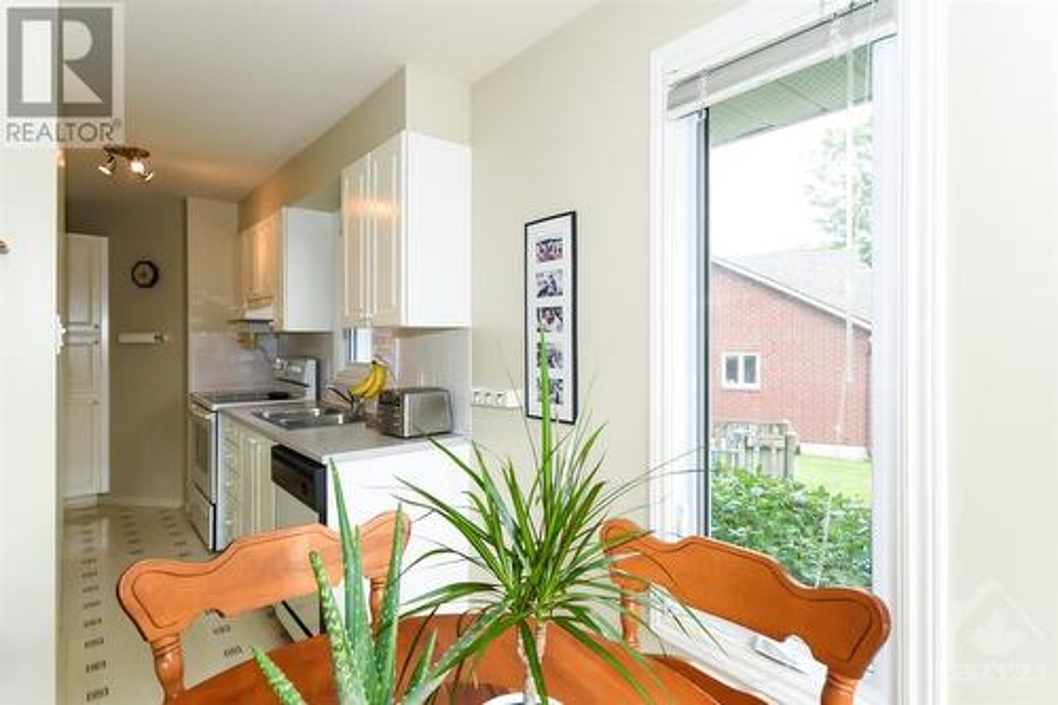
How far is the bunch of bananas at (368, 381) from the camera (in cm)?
297.1
